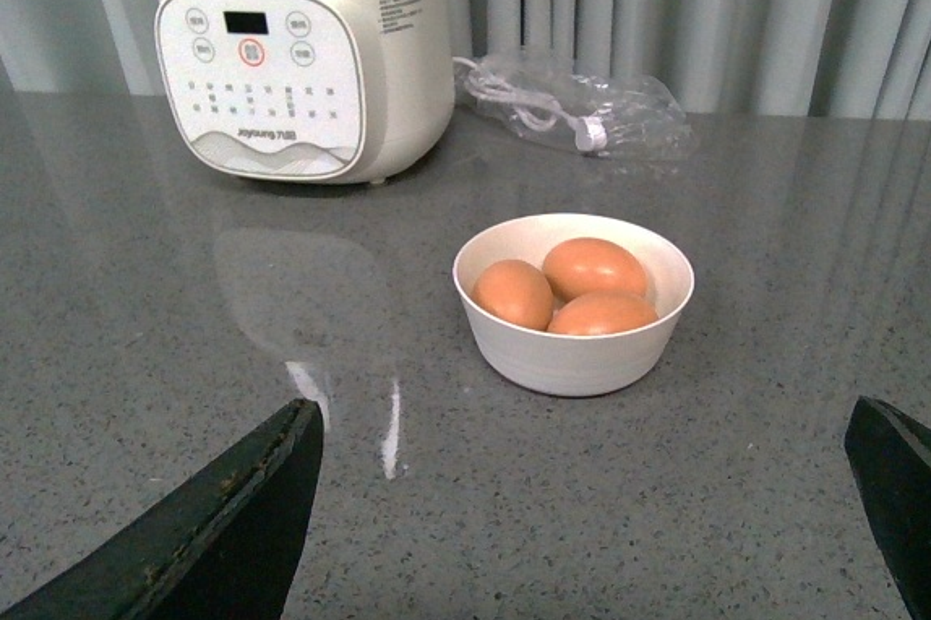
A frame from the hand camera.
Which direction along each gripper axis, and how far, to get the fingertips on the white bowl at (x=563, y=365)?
Right 1.1 centimeters, down 11.1 centimeters, forward 15.3 centimeters.
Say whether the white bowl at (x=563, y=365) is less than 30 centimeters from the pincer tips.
Yes.
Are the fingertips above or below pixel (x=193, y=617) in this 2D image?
Above.
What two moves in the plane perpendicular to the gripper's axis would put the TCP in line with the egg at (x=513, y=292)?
Left 1.2 centimeters, down 9.6 centimeters.
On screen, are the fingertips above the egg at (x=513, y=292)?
No.
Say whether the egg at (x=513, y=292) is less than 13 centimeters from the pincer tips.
No.
